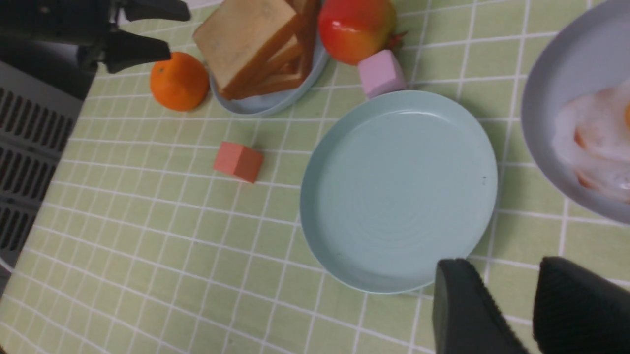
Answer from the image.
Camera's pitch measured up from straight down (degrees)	40°
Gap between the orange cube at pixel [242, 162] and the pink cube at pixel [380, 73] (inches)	6 inches
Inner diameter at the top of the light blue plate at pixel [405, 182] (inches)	7 inches
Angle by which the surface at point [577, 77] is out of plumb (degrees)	86°
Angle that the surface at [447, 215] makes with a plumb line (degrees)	89°
